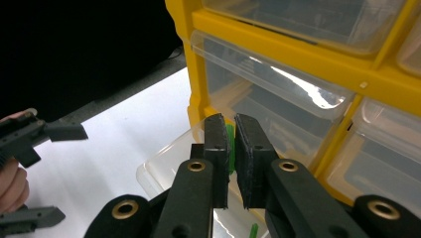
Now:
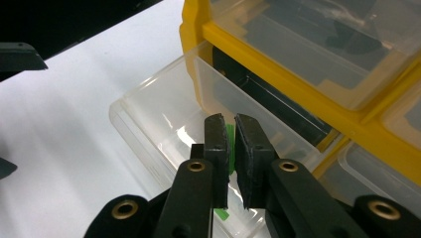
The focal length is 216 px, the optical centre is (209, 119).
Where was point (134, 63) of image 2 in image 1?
[149, 127]
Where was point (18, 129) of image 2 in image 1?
[50, 184]
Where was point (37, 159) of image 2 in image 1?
[64, 211]
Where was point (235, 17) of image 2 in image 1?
[226, 105]
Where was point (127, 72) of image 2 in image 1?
[143, 135]
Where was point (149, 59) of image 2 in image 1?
[161, 123]
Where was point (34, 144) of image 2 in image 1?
[63, 197]
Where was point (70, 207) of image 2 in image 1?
out of view
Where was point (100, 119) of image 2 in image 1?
[120, 175]
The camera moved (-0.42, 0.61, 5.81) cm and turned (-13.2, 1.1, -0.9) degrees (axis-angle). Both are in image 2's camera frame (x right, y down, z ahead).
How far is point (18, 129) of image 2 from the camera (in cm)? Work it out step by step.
Match in image 1: (50, 184)
Lens distortion: small
Corrected for the turn = (50, 184) rotated by (13.2, -1.1, 0.9) degrees = (49, 130)
Parallax in x = 49 - 18 = 31 px
Pixels from centre = 49 - 209 = -160 px
Depth = (focal length * move right - pixels from centre * move ahead) / parallax = (216 * (-0.42) - (-160) * 5.81) / 31 = (-90.72 - (-929.6)) / 31 = 838.88 / 31 = 27.1 cm
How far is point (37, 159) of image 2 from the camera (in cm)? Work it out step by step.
Match in image 1: (64, 211)
Lens distortion: small
Corrected for the turn = (64, 211) rotated by (13.2, -1.1, 0.9) degrees = (67, 155)
Parallax in x = 67 - 37 = 30 px
Pixels from centre = 67 - 209 = -142 px
Depth = (focal length * move right - pixels from centre * move ahead) / parallax = (216 * (-0.42) - (-142) * 5.81) / 30 = (-90.72 - (-825.02)) / 30 = 734.3 / 30 = 24.5 cm
